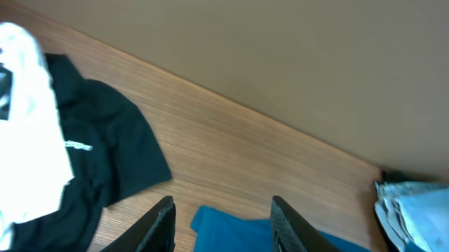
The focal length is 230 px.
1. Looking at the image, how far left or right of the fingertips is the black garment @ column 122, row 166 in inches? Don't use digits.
Left: seven inches.
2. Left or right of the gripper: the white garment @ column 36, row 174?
Left.
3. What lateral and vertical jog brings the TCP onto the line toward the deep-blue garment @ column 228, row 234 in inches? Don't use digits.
Right: zero inches, down: twelve inches.
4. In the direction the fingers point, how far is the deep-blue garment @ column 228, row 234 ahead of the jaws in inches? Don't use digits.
Nine inches.
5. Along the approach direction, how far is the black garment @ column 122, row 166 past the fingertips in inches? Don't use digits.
Eleven inches.
